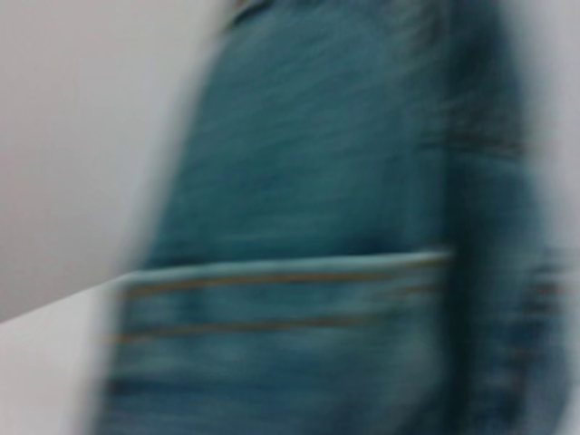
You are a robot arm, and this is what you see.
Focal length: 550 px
What is the distance between the camera and the point at (166,108)? It's about 57.7 centimeters away.
does the point at (103,77) sit further than 42 centimeters away from the lens
Return a boolean. true
The point at (74,341) is less than 120 centimeters from camera, true? Return a boolean. true
